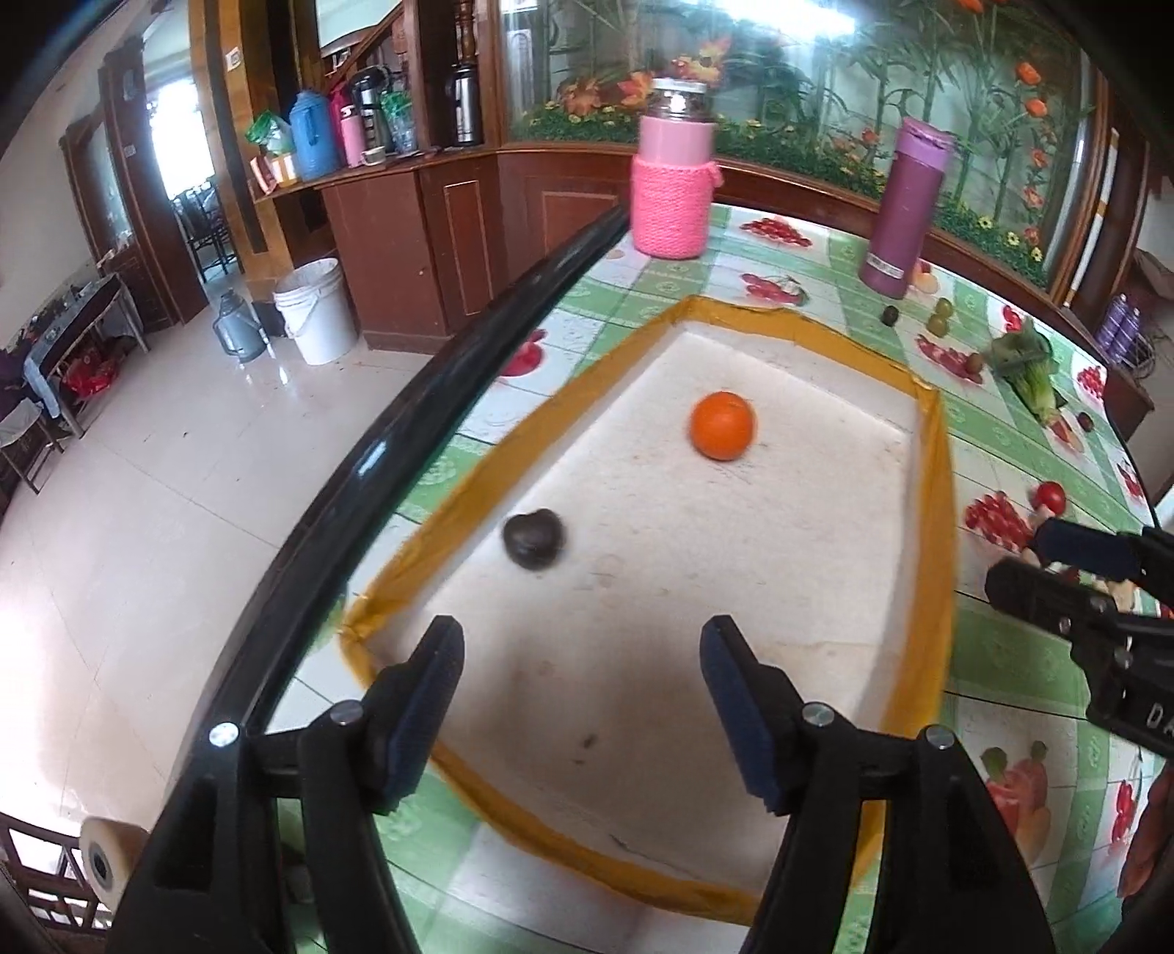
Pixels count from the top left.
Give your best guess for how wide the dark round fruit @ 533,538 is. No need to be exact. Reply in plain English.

The real width of the dark round fruit @ 533,538 is roughly 3cm.

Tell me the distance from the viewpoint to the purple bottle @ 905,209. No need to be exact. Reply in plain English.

The purple bottle @ 905,209 has a depth from the camera of 30cm.

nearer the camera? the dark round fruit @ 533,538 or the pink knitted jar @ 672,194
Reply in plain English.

In the comparison between the dark round fruit @ 533,538 and the pink knitted jar @ 672,194, the closer to the camera is the dark round fruit.

